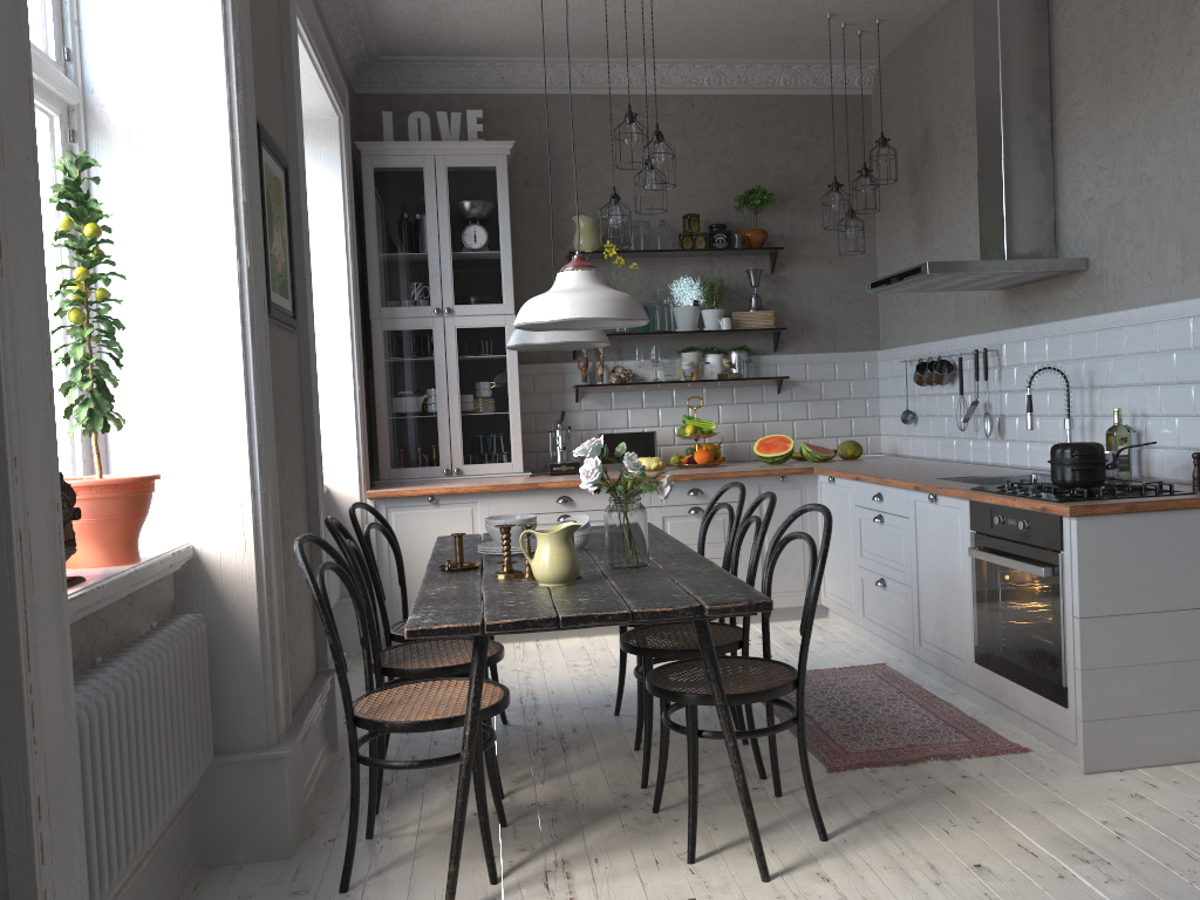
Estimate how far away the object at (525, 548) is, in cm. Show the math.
Endpoints: (529, 524), (526, 579)
Physical size ≈ 16.4 cm
Apparent size = √((529 - 526)² + (579 - 524)²) = 55 px
Focal length ≈ 1040 px
Distance = focal length · physical size / apparent size = 1040 · 16.4 / 55 = 310.1 cm
